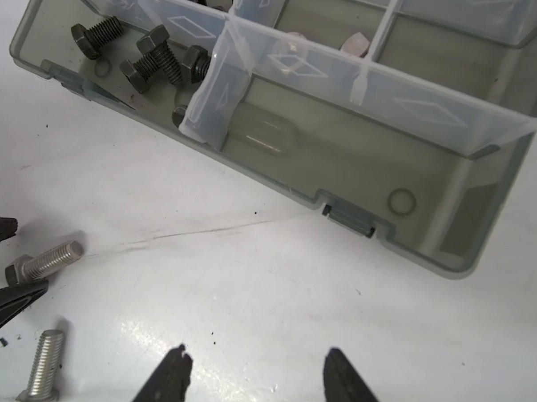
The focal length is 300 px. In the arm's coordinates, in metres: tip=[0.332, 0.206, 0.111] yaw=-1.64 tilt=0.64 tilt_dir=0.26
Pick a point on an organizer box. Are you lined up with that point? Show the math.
Organizer box: at (433, 244)
Going straight down, the gripper lands at: (285, 301)
Offset right in the image: about 0.085 m
Offset up in the image: about 0.034 m
Image right, in the arm's axes = (cos(yaw), sin(yaw)) = (cos(-1.64), sin(-1.64)) = (-0.069, -0.998)
Image up, in the arm's axes = (-sin(yaw), cos(yaw)) = (0.998, -0.069)
Move = offset right * image right + offset up * image up = 0.085 * (-0.069, -0.998) + 0.034 * (0.998, -0.069) = (0.028, -0.087) m
Goal = tip + move = (0.332, 0.206) + (0.028, -0.087) = (0.360, 0.119) m
Length of the move = sqrt(0.028^2 + (-0.087)^2) = 0.091 m
Lined up (within 0.02 m)? 0.091 >= 0.02, so no
